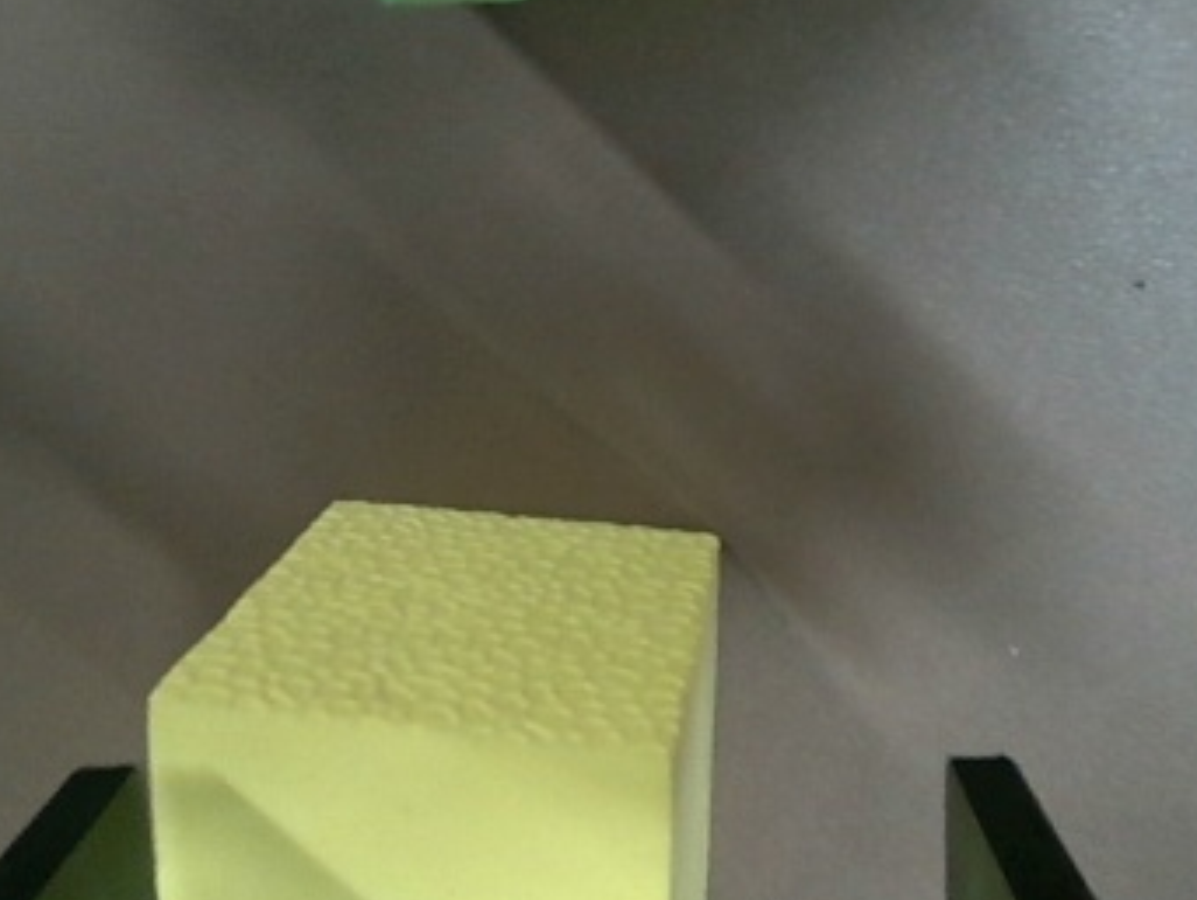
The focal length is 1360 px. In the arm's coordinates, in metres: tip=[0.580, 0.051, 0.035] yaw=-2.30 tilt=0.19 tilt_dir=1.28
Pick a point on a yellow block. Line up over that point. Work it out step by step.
Yellow block: pixel (442, 824)
Where the gripper would land: (553, 778)
Offset right in the image ≈ -0.007 m
Offset up in the image ≈ 0.006 m (measured in the arm's xy plane; from this camera angle, the point appears below the landing spot)
Image right, in the arm's axes = (cos(yaw), sin(yaw)) = (cos(-2.30), sin(-2.30)) = (-0.666, -0.746)
Image up, in the arm's axes = (-sin(yaw), cos(yaw)) = (0.746, -0.666)
Move = offset right × image right + offset up × image up = -0.007 × (-0.666, -0.746) + 0.006 × (0.746, -0.666) = (0.009, 0.001) m
Target = tip + move = (0.580, 0.051) + (0.009, 0.001) = (0.589, 0.052) m
Distance to move = √(0.009² + 0.001²) = 0.009 m
Lined up already (within 0.02 m)? 0.009 < 0.02, so yes
